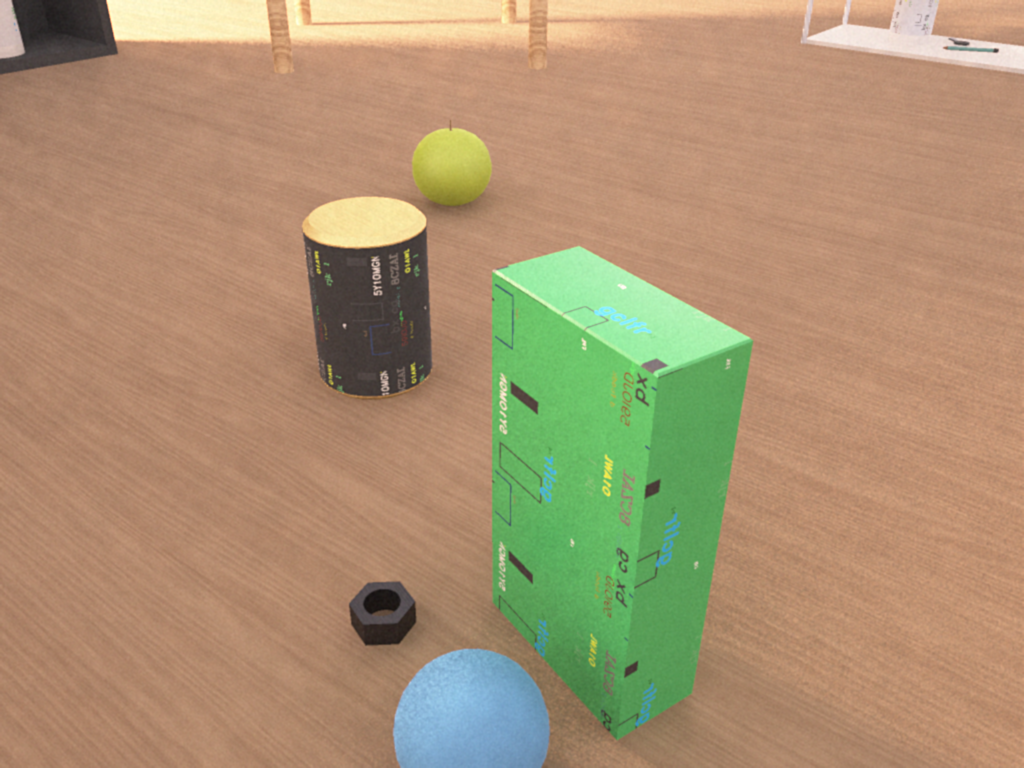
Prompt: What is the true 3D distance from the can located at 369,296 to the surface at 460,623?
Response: That's roughly 20.8 centimeters.

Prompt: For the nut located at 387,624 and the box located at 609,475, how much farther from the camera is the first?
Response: About 8.6 centimeters.

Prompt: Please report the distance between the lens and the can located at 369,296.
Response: 52.5 centimeters.

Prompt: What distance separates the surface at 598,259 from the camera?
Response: The depth is 33.8 centimeters.

